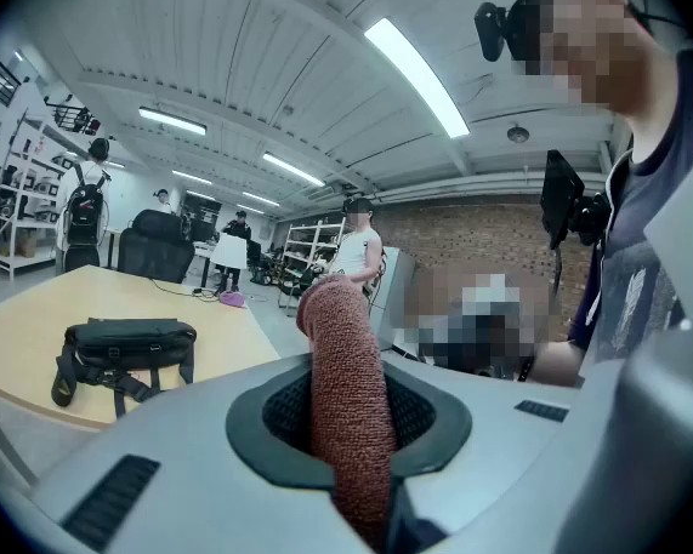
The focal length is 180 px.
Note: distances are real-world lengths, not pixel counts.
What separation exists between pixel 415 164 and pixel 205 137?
4160 millimetres

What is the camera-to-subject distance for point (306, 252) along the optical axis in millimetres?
4755

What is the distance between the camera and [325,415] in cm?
6.4

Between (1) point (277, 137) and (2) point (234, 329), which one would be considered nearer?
(2) point (234, 329)

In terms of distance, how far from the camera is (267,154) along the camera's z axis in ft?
8.241

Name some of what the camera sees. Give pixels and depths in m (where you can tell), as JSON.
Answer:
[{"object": "backpack", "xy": [124, 348]}, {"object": "rolled cloth", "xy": [345, 367], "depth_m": 0.074}]

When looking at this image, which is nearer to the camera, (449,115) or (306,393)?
(306,393)

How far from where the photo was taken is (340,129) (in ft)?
6.964

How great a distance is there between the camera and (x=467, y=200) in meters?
2.360

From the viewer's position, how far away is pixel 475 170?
83.28 inches

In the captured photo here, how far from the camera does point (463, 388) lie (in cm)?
5.7

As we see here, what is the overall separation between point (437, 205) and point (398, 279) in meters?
1.438

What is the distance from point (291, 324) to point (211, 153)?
4.340m

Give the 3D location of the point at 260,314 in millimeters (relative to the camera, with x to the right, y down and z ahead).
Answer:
(-1467, 659, 2956)

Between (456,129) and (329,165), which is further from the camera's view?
(329,165)

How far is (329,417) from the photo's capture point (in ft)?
0.207

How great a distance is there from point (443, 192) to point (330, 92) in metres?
2.057

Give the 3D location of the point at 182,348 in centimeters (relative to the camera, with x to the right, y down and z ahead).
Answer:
(-44.0, 20.2, 38.4)
